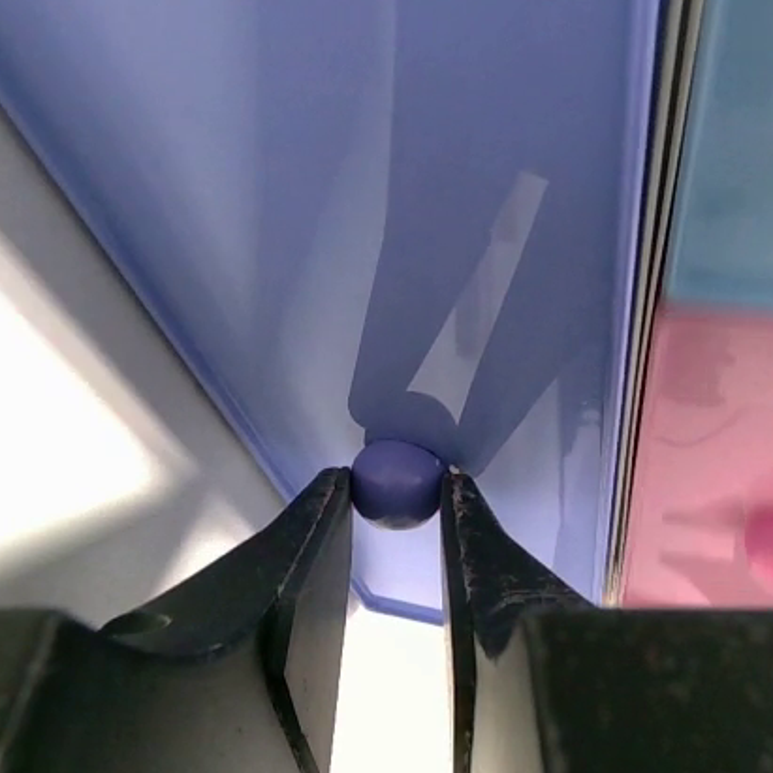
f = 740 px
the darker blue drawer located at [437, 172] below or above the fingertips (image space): Above.
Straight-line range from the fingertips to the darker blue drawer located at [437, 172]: 7.5 cm.
